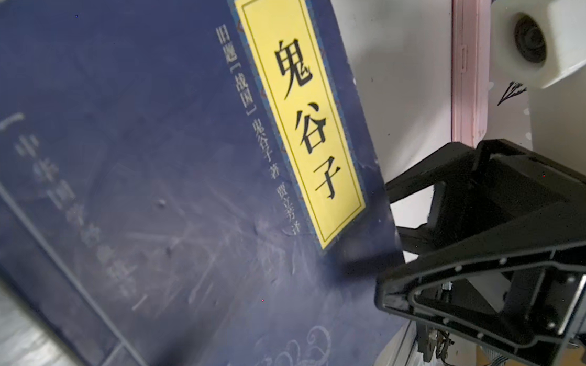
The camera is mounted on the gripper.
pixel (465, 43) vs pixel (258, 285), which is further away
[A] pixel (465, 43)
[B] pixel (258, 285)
[A]
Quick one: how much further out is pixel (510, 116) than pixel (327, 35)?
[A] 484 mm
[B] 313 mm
[A]
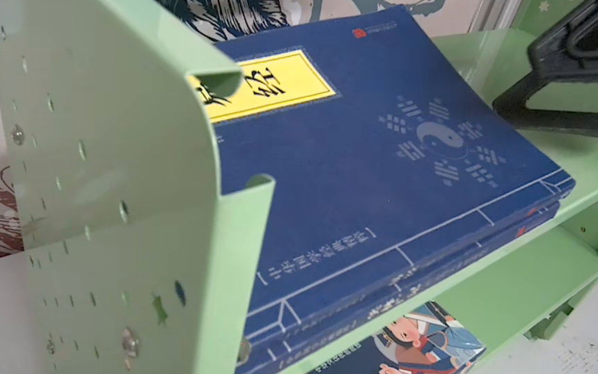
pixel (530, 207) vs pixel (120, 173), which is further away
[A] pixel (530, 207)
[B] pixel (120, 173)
[A]
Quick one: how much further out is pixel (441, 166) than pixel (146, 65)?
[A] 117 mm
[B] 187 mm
[A]
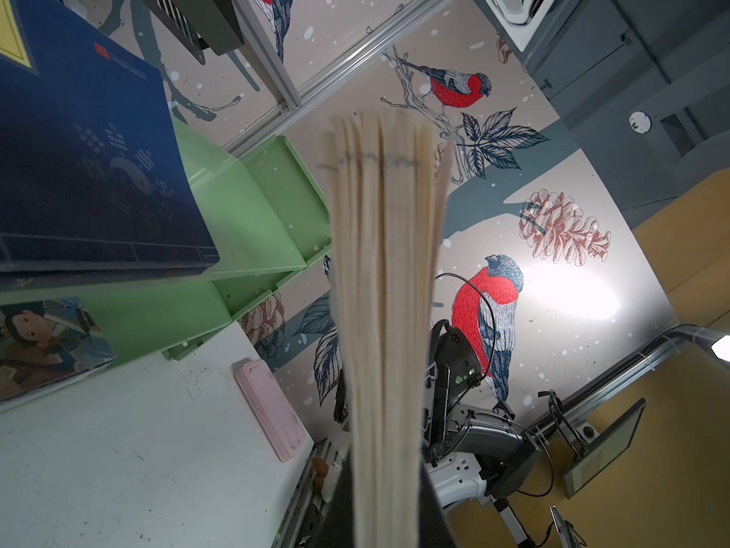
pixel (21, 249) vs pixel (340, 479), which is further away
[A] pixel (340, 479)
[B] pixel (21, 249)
[B]
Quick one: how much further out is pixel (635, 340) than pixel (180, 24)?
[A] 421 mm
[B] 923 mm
[A]
